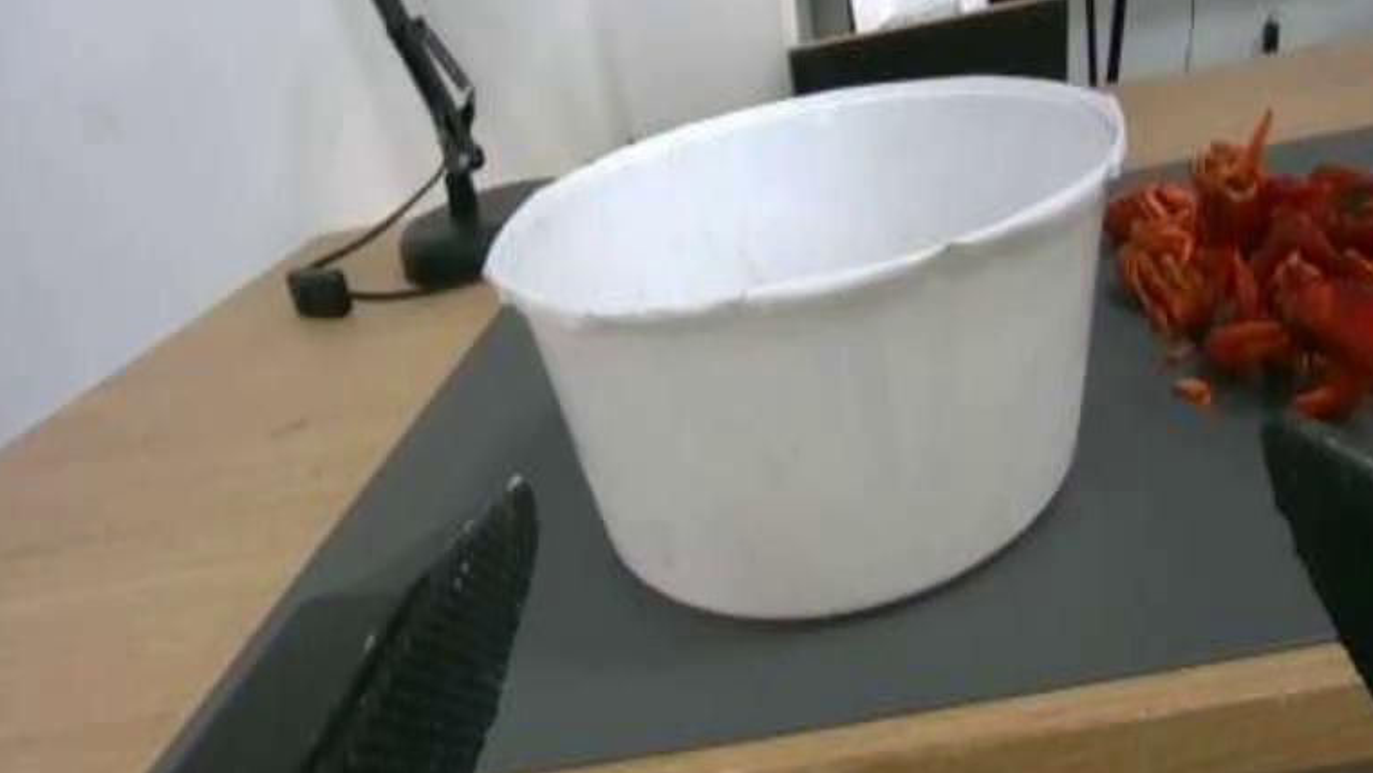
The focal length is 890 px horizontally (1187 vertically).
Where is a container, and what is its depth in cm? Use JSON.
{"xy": [812, 306], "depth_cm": 23.1}
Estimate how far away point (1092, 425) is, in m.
0.35
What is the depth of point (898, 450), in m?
0.25
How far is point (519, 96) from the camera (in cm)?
86.9
